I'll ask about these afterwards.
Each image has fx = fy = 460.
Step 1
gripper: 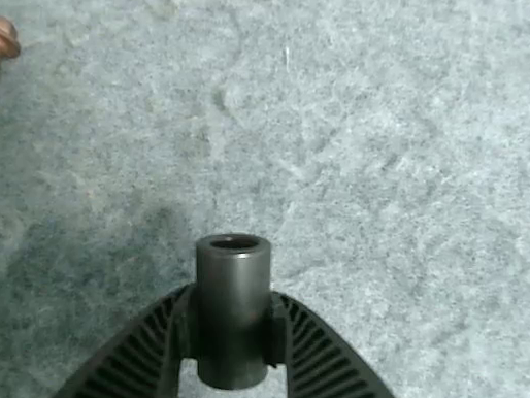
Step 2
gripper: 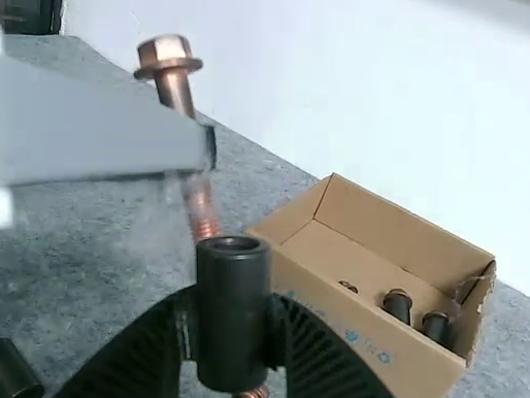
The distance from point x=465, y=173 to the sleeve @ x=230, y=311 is 38 centimetres.
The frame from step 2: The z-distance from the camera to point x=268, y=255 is 11 centimetres.
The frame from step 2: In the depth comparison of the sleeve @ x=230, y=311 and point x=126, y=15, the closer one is the sleeve @ x=230, y=311.
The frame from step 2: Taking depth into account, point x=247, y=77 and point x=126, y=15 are 21 centimetres apart.
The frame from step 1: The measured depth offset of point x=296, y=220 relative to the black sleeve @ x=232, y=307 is 6 centimetres.
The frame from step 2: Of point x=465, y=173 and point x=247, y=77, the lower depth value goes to point x=465, y=173.
